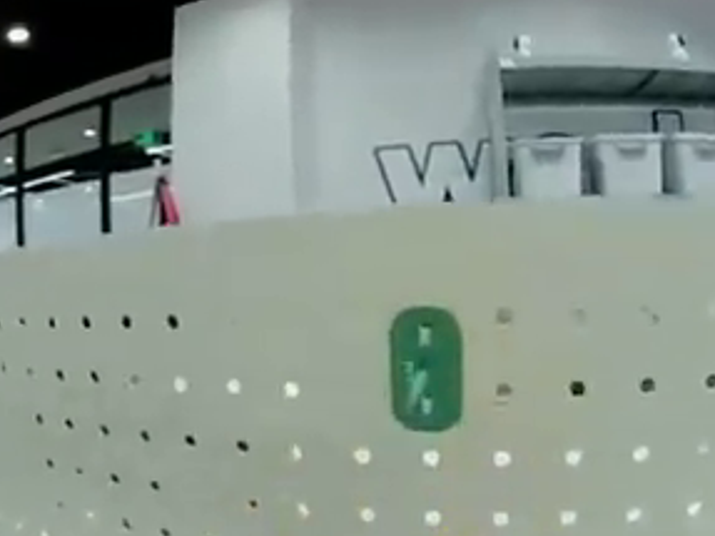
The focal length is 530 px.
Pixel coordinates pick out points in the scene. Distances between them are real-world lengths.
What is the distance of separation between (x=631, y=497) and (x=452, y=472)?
6.9cm

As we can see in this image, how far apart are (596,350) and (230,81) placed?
2.699 meters

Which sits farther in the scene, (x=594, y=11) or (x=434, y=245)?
(x=594, y=11)

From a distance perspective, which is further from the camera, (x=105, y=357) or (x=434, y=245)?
(x=105, y=357)

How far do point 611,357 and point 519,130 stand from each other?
2.494 meters

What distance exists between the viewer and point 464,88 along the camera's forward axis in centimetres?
251.7

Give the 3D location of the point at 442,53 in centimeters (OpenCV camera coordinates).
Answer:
(42.5, -111.2, 254.0)

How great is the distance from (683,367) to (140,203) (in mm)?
3777

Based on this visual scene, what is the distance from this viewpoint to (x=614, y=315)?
0.161m

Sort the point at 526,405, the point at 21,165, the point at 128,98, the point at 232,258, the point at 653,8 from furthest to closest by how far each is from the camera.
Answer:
the point at 21,165 → the point at 128,98 → the point at 653,8 → the point at 232,258 → the point at 526,405

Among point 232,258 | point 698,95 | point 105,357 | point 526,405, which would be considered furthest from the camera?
point 698,95

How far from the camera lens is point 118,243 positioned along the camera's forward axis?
0.211 metres

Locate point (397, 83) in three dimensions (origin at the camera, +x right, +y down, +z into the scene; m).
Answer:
(0.198, -0.955, 2.603)

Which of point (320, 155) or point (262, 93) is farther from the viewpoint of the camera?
point (320, 155)

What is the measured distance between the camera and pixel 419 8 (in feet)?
8.424

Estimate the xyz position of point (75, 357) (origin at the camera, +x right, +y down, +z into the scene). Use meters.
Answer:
(-0.135, 0.041, 0.223)

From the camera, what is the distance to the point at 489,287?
17.2 cm

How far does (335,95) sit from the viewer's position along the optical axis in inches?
106.08

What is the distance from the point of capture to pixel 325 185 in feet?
8.918

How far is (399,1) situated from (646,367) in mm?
2852

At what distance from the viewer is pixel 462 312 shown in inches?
6.88

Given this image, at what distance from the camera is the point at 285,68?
248.4cm

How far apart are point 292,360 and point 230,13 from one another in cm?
283.1
